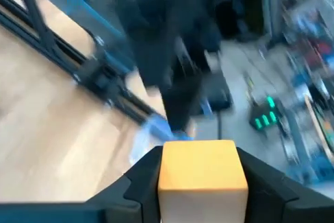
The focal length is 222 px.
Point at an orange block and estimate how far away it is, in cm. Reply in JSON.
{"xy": [202, 174], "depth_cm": 7.8}
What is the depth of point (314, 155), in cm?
265.3
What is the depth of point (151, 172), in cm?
7.9
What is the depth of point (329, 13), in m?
3.60
